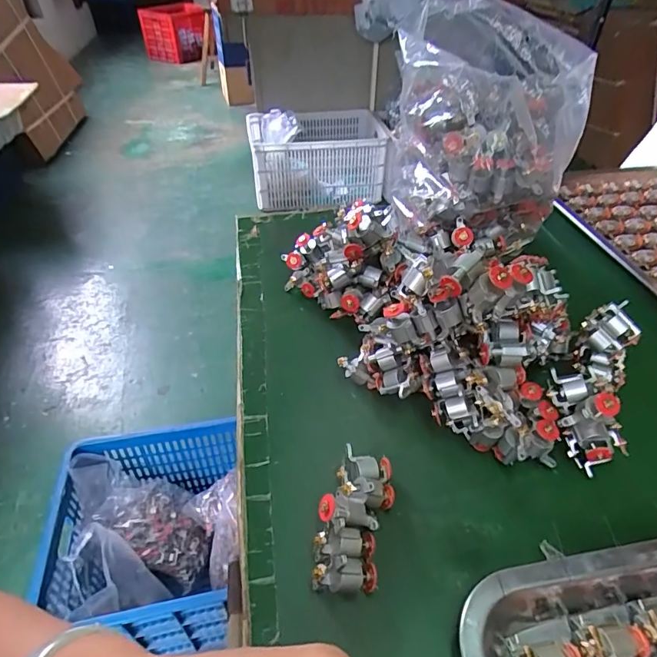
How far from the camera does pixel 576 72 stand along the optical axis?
0.346 meters

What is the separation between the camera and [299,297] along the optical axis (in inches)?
17.83

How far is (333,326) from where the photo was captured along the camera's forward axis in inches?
16.25

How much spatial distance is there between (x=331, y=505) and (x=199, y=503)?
2.665 ft

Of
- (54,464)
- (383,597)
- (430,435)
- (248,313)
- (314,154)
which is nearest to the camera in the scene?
(383,597)

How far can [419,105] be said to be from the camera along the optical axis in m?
0.371

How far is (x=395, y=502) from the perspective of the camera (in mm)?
291

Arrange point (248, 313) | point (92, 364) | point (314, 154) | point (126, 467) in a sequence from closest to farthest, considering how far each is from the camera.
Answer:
point (248, 313) < point (126, 467) < point (92, 364) < point (314, 154)

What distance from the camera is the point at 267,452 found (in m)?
0.320

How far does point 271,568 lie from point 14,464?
1239 mm

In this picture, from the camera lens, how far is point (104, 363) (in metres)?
1.459

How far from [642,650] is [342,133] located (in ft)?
7.386

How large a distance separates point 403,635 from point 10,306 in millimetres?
1778

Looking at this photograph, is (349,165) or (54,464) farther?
(349,165)

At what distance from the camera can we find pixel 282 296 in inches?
17.88

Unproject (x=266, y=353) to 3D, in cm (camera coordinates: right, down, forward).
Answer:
(-5.1, 2.1, 39.3)

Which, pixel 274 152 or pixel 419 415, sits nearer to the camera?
pixel 419 415

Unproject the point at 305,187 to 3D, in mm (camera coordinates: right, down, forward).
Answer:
(-103, -639, 2124)

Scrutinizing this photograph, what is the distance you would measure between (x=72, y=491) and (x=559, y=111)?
0.965 m

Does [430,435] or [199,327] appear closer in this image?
[430,435]

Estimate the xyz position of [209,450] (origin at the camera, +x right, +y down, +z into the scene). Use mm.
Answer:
(-256, 263, 1023)

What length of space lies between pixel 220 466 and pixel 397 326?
865mm

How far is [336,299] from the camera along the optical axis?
37.7 centimetres
